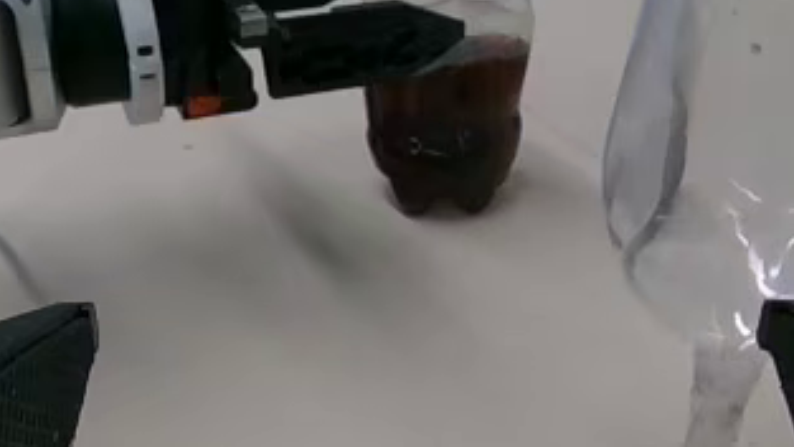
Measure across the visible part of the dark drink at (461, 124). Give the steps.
True span ~ 6.2 cm
Endpoints: (370, 128), (519, 122)
Span in the image = sqrt((519 - 370)**2 + (128 - 122)**2) = 149 px
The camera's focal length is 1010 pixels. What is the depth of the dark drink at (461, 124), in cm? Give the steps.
Depth = focal length * true span / span in the image = 1010 * 6.2 / 149 = 42.0 cm
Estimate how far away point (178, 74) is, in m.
0.343
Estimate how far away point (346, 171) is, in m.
0.469
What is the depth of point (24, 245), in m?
0.434
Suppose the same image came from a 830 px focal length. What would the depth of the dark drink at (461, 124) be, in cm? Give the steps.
Depth = focal length * true span / span in the image = 830 * 6.2 / 149 = 34.5 cm
